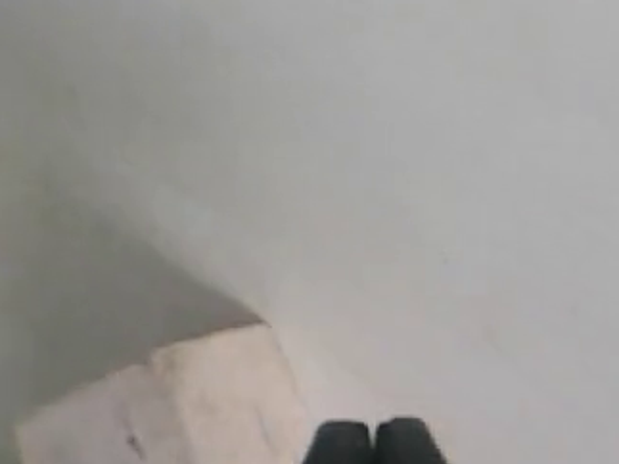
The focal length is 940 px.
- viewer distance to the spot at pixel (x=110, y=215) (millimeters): 222
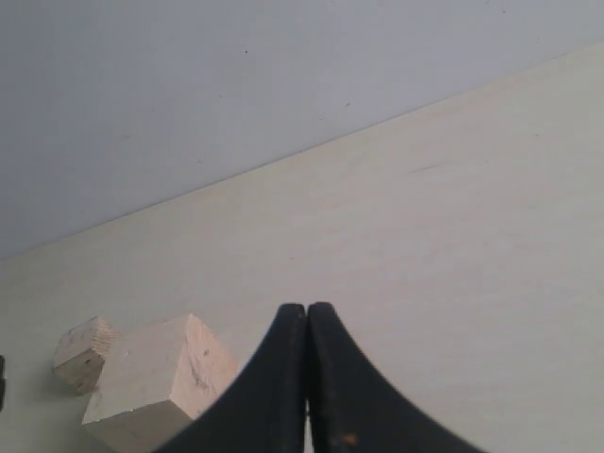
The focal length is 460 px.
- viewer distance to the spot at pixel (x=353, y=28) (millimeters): 568
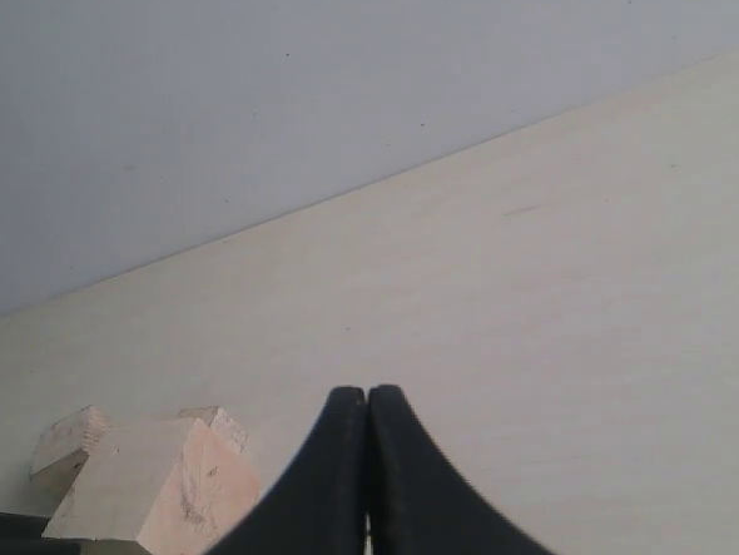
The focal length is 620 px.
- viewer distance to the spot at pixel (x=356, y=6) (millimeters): 556
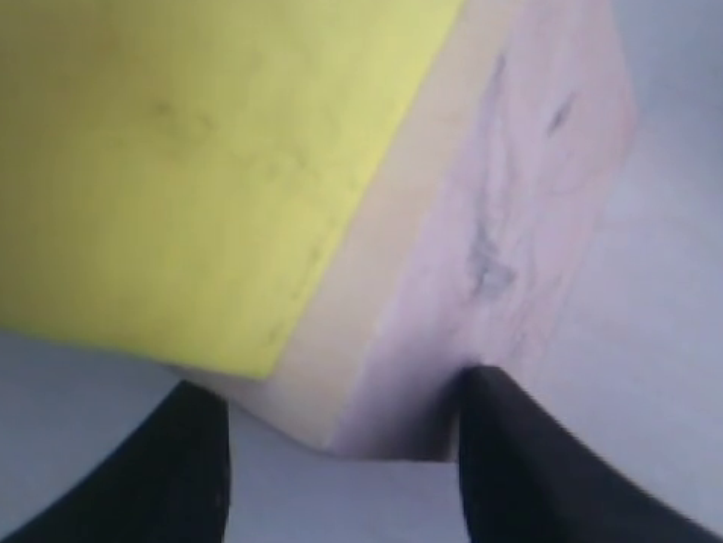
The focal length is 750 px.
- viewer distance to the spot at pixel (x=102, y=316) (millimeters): 60
